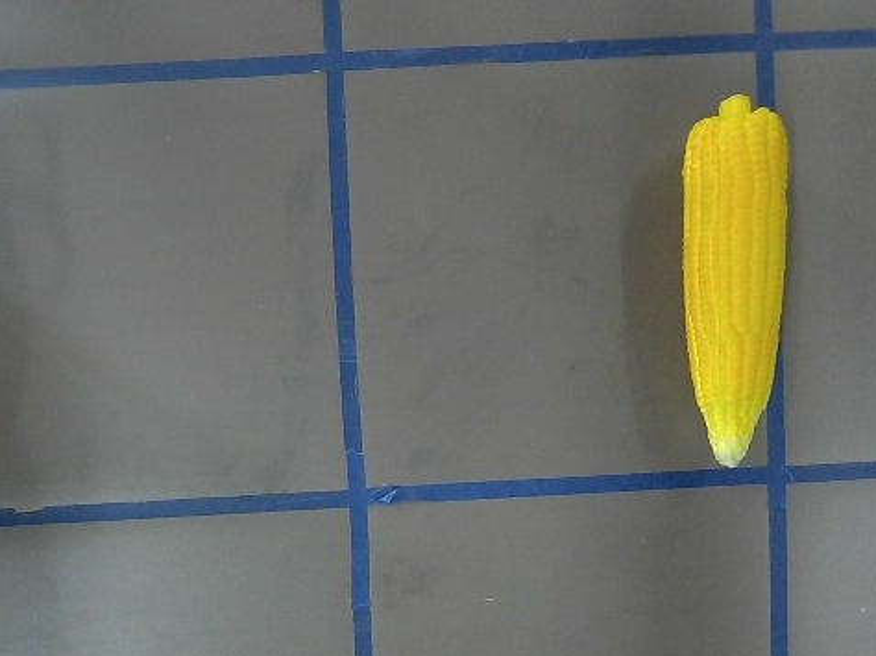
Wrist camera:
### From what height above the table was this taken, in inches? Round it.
19 inches

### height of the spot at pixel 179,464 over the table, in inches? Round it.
0 inches

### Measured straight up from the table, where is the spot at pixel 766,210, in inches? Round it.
2 inches

